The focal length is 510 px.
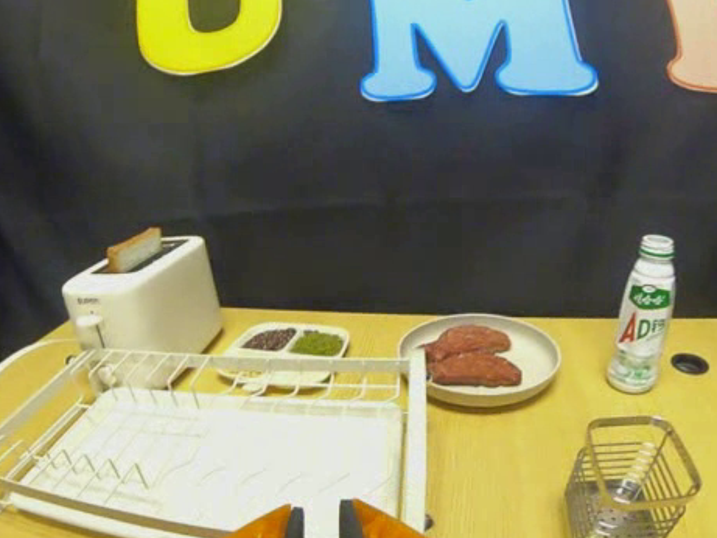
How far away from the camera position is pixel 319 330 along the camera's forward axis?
2.452ft

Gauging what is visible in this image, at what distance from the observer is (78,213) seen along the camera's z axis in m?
0.882

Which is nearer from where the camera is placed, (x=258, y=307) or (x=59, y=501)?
(x=59, y=501)

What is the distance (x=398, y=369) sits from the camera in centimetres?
51.9

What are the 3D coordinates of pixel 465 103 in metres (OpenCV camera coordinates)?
(0.162, -0.285, 0.717)

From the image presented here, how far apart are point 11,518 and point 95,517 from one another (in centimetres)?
10.2

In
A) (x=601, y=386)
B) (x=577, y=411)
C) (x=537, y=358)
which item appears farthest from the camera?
(x=537, y=358)

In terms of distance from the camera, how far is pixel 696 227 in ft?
2.261

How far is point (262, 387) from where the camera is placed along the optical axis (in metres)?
0.581

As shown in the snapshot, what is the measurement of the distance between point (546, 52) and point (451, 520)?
707 mm

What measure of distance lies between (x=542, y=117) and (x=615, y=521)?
0.627m

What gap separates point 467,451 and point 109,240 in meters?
0.773

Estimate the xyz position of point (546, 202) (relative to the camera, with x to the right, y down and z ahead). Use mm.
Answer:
(287, -118, 736)

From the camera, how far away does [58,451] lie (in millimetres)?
452

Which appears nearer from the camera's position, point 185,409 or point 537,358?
point 185,409

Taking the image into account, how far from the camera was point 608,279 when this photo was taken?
2.451 ft

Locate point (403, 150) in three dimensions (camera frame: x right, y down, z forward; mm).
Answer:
(70, -208, 757)

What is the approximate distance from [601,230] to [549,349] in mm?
251

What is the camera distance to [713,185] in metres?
0.662

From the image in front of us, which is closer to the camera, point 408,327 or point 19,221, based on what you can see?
point 408,327

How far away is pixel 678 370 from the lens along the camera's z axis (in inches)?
22.57

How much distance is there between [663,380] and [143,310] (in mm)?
661

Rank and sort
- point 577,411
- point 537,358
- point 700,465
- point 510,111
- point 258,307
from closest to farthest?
point 700,465
point 577,411
point 537,358
point 510,111
point 258,307
